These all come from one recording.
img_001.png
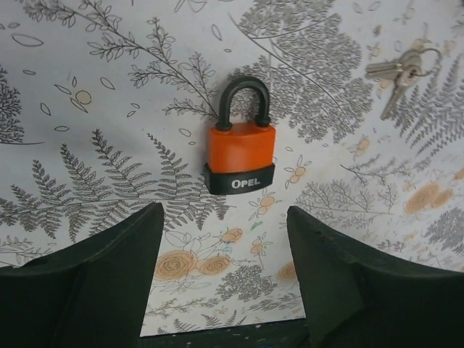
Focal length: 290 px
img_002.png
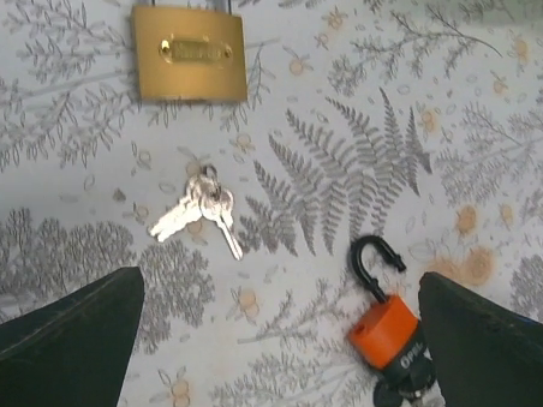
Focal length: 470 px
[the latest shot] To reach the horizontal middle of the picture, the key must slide left.
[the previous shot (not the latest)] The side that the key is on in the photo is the right.
